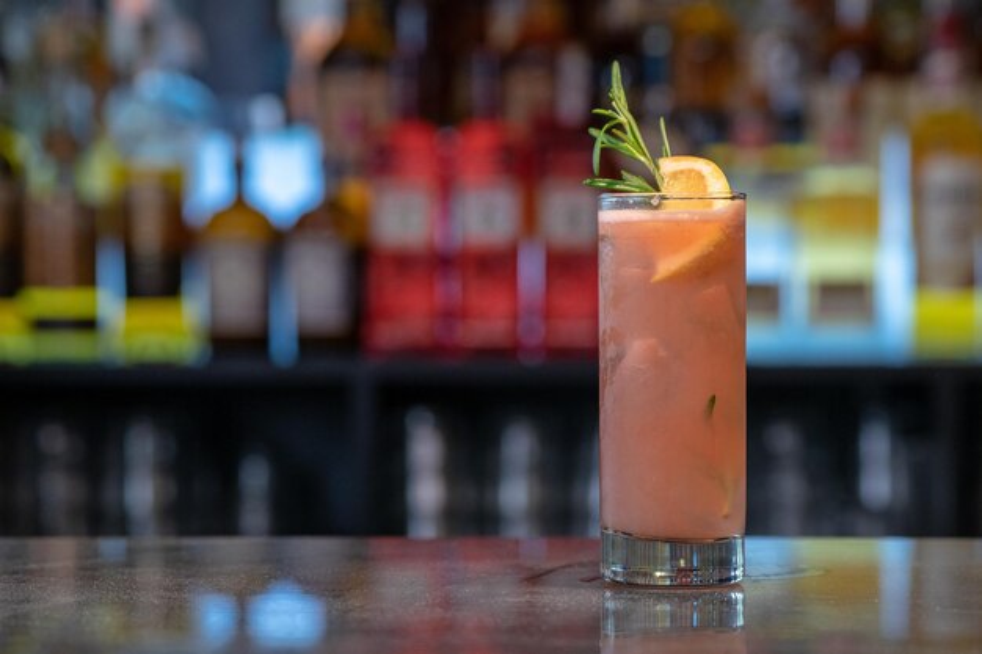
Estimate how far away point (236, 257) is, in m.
2.112
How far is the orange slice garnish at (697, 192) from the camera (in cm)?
96.6
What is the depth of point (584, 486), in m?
2.042
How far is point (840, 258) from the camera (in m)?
2.052
